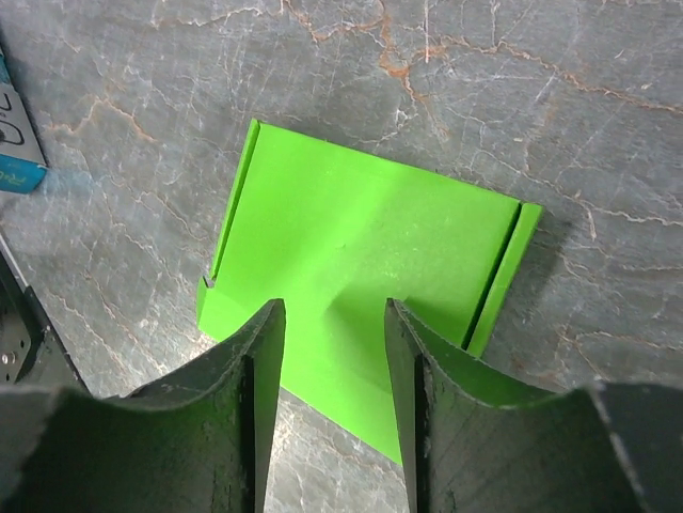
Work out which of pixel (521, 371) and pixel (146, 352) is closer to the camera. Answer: pixel (521, 371)
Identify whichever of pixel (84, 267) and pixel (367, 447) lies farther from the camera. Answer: pixel (84, 267)
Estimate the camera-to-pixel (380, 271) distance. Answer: 156 mm
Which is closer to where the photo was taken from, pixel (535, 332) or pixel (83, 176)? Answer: pixel (535, 332)
